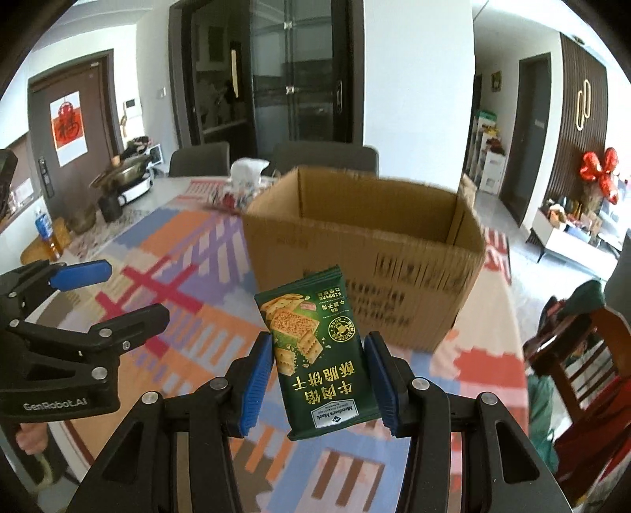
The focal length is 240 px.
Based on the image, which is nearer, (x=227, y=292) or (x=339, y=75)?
(x=227, y=292)

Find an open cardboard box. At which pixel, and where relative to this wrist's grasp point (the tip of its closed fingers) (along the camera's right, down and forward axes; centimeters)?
[367, 253], offset (3.8, -5.2, 6.9)

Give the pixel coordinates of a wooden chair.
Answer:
(613, 341)

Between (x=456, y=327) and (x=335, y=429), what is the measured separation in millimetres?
262

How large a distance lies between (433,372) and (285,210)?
27.5 centimetres

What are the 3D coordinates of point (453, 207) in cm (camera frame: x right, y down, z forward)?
(17.4, -8.3, 27.3)

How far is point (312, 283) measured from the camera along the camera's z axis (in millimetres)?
135

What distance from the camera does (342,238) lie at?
0.651ft

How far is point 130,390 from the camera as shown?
0.695 ft

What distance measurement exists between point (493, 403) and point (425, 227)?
28.4 centimetres

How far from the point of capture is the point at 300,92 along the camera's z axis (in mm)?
1229

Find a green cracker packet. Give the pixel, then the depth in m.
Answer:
(316,351), 0.111 m

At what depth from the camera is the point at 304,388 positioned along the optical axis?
102 mm

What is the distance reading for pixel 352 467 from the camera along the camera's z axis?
0.555 feet

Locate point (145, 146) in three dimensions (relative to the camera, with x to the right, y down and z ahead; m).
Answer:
(-1.544, -1.106, 1.532)

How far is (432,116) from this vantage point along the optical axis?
3.267ft

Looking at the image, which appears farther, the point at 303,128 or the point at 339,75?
the point at 303,128

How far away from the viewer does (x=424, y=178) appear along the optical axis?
1243 millimetres

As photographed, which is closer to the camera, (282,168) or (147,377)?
(147,377)

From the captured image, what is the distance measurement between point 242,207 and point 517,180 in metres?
3.207
